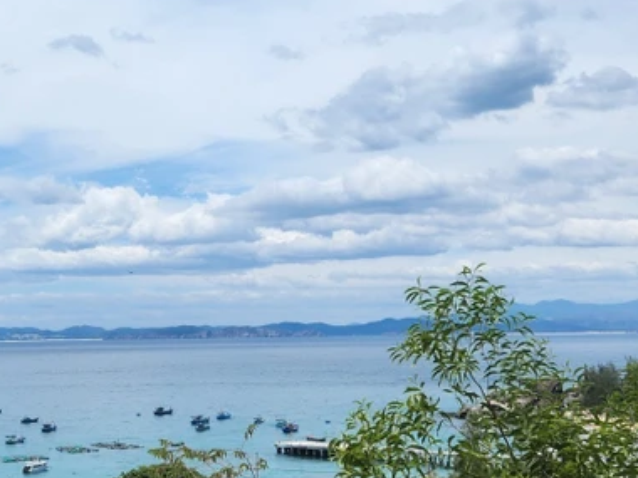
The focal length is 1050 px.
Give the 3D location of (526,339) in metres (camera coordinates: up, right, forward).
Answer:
(-0.61, 1.22, 6.62)

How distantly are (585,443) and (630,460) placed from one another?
29 cm

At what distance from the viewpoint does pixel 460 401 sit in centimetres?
664

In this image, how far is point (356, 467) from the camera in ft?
20.0

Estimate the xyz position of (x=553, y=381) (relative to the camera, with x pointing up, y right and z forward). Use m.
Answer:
(-0.87, 1.39, 6.71)

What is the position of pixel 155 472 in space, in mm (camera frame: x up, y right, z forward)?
(-1751, -1233, 7797)

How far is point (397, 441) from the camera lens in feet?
19.9

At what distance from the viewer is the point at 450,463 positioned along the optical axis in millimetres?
6251

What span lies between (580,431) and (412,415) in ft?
3.36

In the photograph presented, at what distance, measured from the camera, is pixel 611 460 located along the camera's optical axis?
20.6ft

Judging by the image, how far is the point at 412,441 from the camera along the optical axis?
6.10 metres

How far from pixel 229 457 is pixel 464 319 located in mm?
1892

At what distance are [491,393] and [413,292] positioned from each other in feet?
2.51

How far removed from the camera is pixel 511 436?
643 cm

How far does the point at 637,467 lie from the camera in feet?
20.7

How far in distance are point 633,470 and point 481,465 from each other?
829 millimetres

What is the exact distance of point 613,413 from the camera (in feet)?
22.0
